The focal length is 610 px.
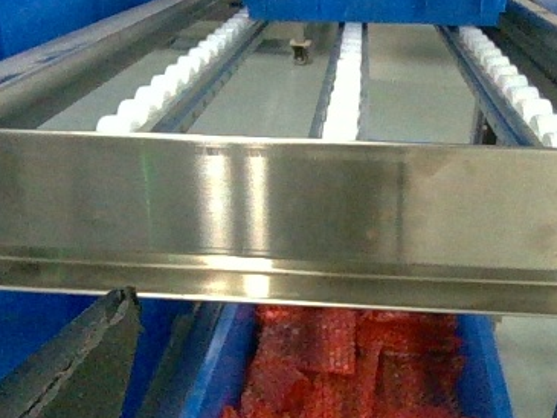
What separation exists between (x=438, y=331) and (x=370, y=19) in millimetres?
457

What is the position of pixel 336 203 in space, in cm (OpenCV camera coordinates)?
(2.9, -0.3, 30.8)

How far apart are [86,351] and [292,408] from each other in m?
0.74

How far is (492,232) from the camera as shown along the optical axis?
0.30 m

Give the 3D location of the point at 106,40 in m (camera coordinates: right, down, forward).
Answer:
(-0.158, -0.155, 0.566)

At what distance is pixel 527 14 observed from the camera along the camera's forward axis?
68.7cm

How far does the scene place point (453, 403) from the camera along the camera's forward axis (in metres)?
0.83

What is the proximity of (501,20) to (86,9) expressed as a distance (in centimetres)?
51.4

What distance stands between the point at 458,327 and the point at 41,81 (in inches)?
26.60

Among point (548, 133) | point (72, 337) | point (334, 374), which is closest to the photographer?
point (72, 337)

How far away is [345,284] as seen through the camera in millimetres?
336

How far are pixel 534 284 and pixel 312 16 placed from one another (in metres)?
0.53

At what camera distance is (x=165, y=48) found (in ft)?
2.43

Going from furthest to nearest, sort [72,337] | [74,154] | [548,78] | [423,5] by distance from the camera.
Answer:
[423,5]
[548,78]
[74,154]
[72,337]

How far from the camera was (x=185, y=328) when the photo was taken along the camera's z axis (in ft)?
3.57

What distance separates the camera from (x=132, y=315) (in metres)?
0.10

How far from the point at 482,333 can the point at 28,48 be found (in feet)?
2.01

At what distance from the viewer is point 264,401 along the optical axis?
31.24 inches

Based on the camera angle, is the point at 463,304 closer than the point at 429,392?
Yes

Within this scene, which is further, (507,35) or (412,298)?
(507,35)

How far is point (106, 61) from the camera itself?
56.7cm

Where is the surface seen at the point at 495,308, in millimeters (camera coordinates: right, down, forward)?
(115, 53, 321)

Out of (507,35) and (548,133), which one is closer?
(548,133)
